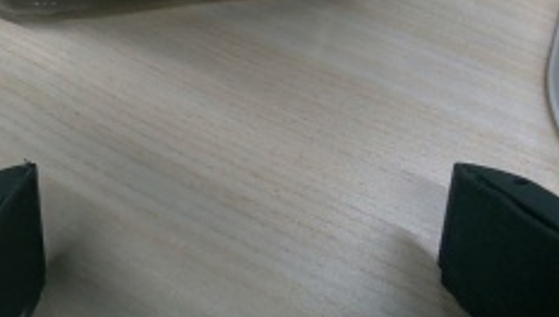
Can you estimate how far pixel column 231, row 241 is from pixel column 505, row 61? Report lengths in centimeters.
Approximately 8.3 centimeters.
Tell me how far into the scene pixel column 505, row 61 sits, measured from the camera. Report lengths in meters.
Somewhere near 0.138 meters.
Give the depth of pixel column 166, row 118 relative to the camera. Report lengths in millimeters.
Its depth is about 118 millimeters.
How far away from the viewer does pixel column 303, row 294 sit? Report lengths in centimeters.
I'd say 10.3 centimeters.
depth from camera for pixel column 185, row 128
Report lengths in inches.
Depth: 4.6 inches.
